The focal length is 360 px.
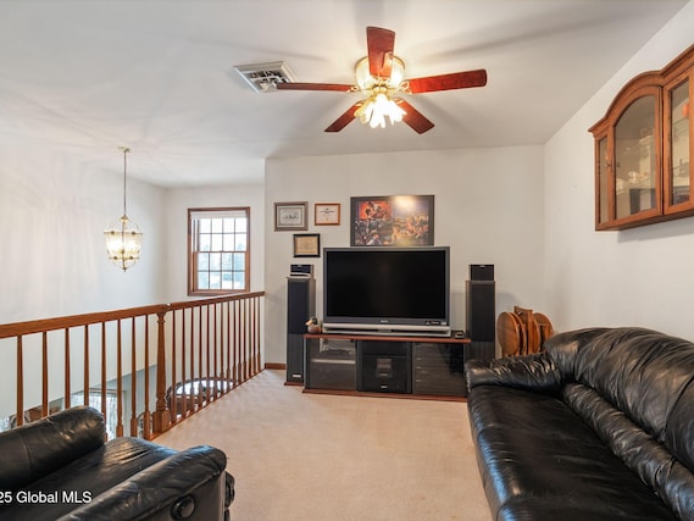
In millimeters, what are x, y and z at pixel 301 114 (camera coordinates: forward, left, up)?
(3051, 374, 1225)

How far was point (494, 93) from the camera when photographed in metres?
2.63

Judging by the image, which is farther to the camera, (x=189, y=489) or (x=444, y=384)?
(x=444, y=384)

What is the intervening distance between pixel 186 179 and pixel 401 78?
4227 mm

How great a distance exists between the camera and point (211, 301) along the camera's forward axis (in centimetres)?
348

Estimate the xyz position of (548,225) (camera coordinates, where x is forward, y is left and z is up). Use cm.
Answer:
(372, -210, 37)

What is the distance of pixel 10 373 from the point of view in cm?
386

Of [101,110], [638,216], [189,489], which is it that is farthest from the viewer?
[101,110]

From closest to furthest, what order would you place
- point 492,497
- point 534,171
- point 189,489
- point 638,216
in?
point 189,489
point 492,497
point 638,216
point 534,171

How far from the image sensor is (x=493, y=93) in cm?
262

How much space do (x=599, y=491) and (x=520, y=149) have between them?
3.43 metres

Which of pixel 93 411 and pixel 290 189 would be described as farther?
pixel 290 189

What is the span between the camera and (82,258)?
468 cm

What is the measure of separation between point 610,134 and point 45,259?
5.52 metres

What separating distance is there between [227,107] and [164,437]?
2.54 metres

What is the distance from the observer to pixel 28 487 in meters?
1.30

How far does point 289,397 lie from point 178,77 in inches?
109

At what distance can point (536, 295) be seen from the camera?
382 centimetres

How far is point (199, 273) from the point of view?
602 centimetres

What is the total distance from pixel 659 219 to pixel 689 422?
1.09 metres

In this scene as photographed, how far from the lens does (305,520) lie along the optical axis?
70.3 inches

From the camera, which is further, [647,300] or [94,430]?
[647,300]

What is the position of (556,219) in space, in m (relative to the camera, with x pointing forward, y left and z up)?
(3.49, -2.06, 0.41)
